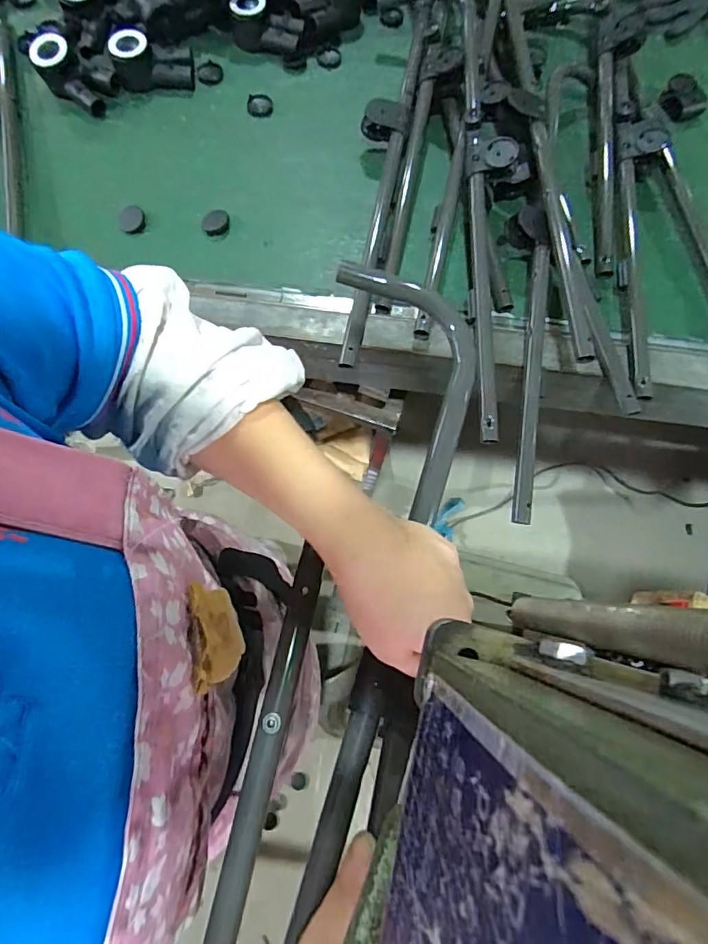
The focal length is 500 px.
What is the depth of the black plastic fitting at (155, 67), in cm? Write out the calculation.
Edge pixels: (110, 60), (193, 60)
Real span ≈ 11.1 cm
Span in the image = 193 - 110 = 83 px
Distance = focal length × real span / span in the image = 500 × 11.1 / 83 = 66.9 cm
